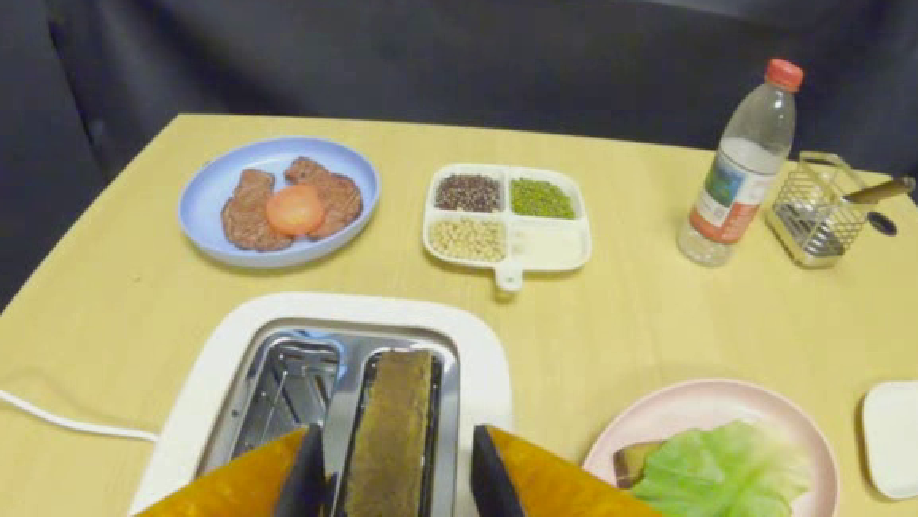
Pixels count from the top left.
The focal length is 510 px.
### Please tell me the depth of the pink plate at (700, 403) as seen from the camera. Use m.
about 0.304 m

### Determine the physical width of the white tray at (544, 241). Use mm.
about 159 mm

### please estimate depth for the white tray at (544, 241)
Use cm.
about 45.9 cm

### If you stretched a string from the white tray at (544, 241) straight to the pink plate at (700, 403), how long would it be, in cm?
about 21.9 cm

